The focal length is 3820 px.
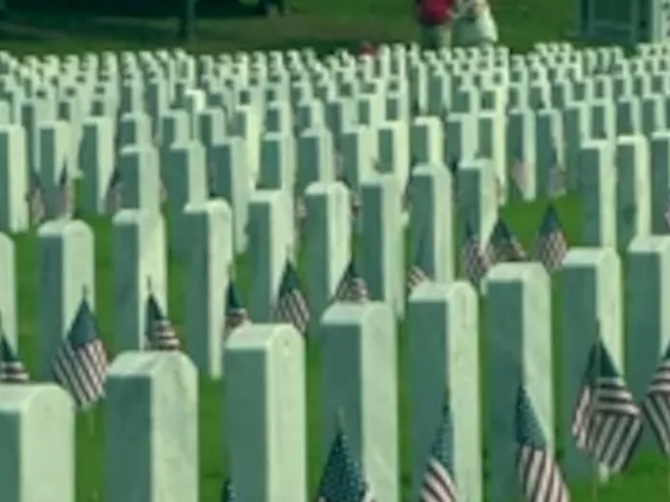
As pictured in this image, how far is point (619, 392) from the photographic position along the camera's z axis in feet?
40.5

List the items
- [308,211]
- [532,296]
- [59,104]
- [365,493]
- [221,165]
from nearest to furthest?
[365,493]
[532,296]
[308,211]
[221,165]
[59,104]

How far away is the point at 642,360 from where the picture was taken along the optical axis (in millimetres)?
13526

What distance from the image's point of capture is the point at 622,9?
52317mm

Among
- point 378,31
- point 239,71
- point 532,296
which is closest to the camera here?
point 532,296

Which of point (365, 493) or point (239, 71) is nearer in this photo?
point (365, 493)

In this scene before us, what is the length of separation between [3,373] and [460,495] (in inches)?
73.5

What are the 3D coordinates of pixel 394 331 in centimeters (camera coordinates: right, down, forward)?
(18, 24, 1128)

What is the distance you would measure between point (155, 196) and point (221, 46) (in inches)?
1359

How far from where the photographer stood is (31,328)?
1769 centimetres

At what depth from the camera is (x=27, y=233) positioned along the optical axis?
75.9 ft

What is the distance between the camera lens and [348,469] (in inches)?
391

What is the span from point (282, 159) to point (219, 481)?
9.70 meters

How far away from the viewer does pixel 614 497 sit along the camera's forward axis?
12573 mm

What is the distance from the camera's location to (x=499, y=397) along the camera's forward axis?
12337mm

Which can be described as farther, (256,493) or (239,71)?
(239,71)

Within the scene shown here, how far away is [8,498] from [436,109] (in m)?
21.0

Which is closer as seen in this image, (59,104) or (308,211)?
(308,211)

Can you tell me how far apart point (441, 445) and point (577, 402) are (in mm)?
2127

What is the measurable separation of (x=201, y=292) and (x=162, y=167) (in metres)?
6.81

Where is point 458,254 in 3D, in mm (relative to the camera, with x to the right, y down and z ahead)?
(633, 20, 19619)

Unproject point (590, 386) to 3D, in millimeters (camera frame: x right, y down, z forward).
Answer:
(833, 443, 12451)

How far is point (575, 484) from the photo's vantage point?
41.7 feet
